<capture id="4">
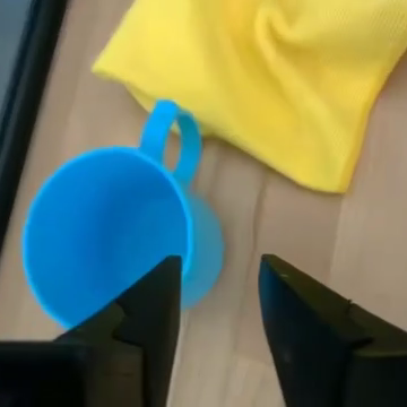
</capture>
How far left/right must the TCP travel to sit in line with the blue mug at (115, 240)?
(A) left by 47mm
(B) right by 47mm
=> (A)
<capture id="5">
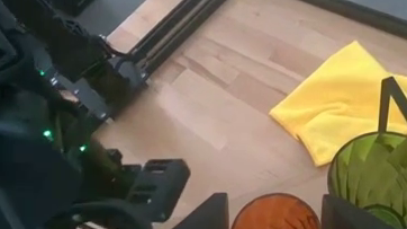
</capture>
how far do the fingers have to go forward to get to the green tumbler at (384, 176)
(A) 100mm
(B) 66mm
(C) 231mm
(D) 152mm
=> (C)
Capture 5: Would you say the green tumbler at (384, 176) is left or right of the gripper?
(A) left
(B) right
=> (B)
